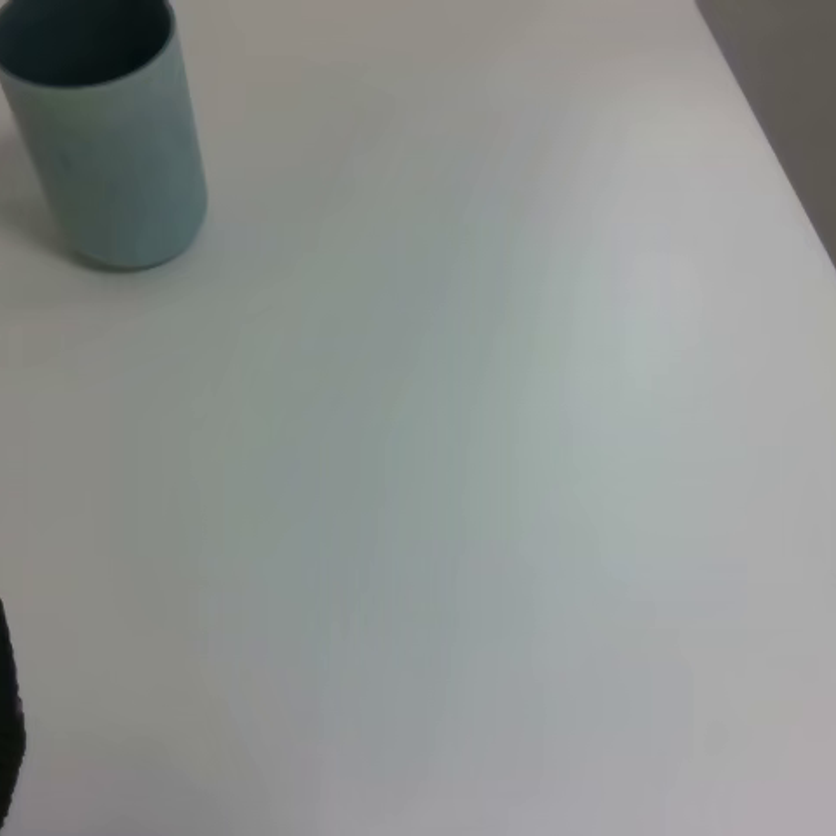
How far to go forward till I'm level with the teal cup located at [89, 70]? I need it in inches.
Approximately 14.8 in

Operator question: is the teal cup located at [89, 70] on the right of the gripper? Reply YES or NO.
NO

